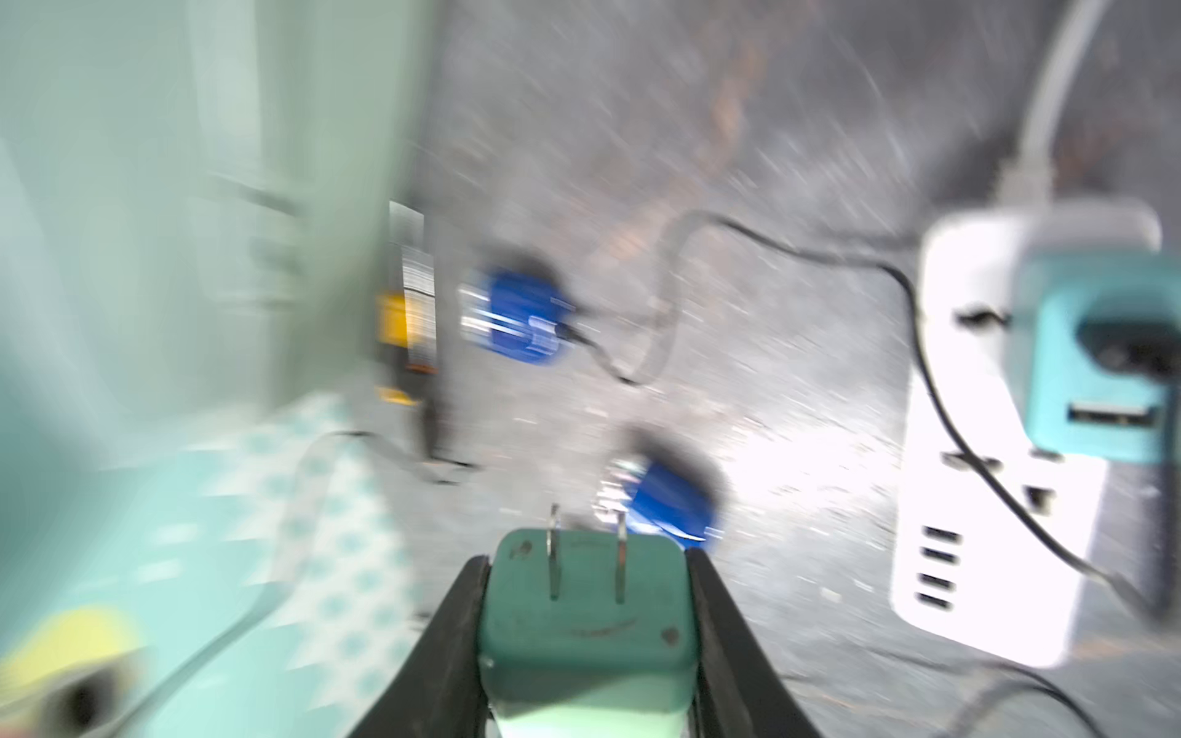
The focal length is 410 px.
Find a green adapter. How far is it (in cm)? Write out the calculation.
Position in the image: (588, 626)
Edge pixels: (478, 632), (697, 632)
Size in the image = 697 - 478 = 219 px
Actual size: about 4.0 cm
Distance = focal length * actual size / size in the image = 410 * 4.0 / 219 = 7.5 cm
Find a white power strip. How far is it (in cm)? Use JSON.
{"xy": [982, 588], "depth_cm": 18.9}
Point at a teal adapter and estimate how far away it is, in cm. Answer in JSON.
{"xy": [1064, 326], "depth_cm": 9.8}
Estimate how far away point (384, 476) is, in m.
0.591
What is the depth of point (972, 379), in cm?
16.9
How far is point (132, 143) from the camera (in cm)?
21.1
